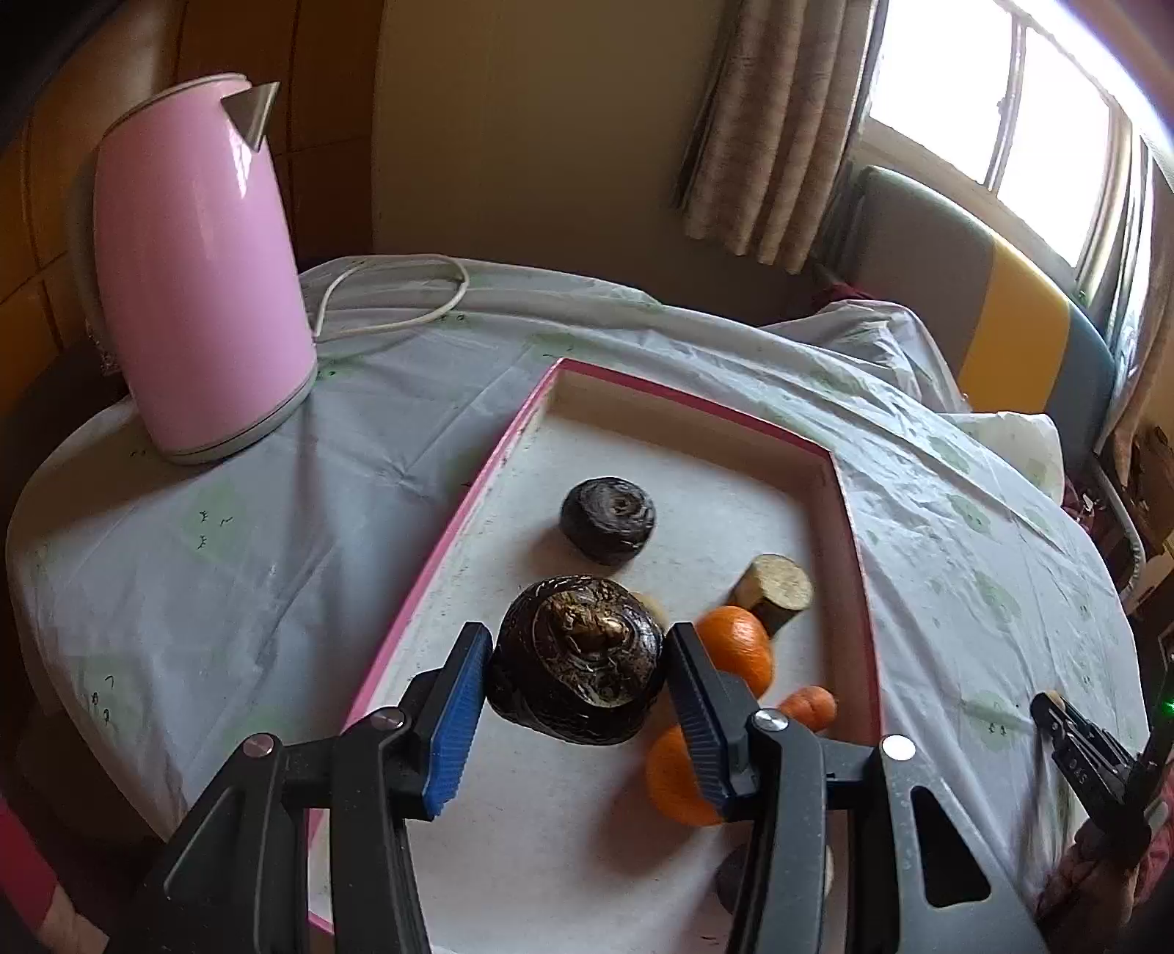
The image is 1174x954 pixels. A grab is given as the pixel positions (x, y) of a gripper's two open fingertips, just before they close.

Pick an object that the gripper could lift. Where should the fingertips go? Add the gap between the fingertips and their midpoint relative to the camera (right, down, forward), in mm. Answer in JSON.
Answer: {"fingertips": [[539, 514], [671, 548]], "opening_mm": 64, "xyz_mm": [13, 9, 210]}

